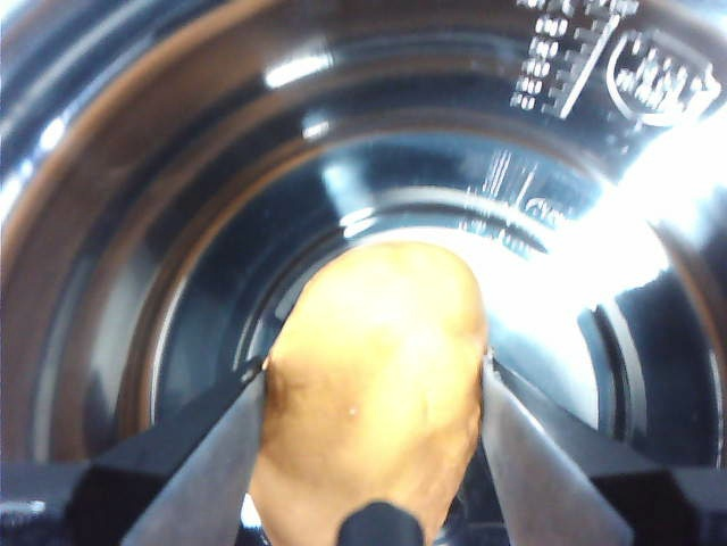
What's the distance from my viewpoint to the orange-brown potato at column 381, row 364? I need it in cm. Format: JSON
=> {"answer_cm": 12.4}
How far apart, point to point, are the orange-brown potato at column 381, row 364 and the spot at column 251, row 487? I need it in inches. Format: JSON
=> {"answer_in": 1.9}
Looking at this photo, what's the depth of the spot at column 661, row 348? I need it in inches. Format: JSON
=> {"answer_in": 6.5}
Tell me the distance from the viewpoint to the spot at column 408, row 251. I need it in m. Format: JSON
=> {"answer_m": 0.138}
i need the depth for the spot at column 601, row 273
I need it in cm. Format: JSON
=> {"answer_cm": 17.9}
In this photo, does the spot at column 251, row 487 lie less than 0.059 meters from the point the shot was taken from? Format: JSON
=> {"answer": false}
